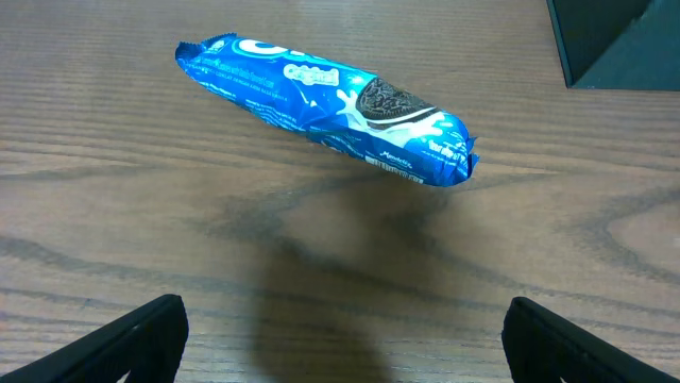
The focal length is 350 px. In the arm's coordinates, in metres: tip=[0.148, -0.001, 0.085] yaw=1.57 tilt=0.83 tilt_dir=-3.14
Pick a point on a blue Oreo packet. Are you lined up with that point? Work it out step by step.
Blue Oreo packet: pixel (315, 96)
Going straight down, the gripper lands at: (341, 321)
Offset right in the picture ~ -0.015 m
Offset up in the picture ~ 0.118 m
Picture right, in the arm's axes = (cos(yaw), sin(yaw)) = (cos(1.57), sin(1.57)) = (0.001, 1.000)
Picture up, in the arm's axes = (-sin(yaw), cos(yaw)) = (-1.000, 0.001)
Move = offset right * picture right + offset up * picture up = -0.015 * (0.001, 1.000) + 0.118 * (-1.000, 0.001) = (-0.118, -0.015) m
Target = tip + move = (0.148, -0.001) + (-0.118, -0.015) = (0.030, -0.016) m
Distance to move = sqrt((-0.118)**2 + (-0.015)**2) = 0.119 m
Lined up (within 0.02 m)? 0.119 >= 0.02, so no
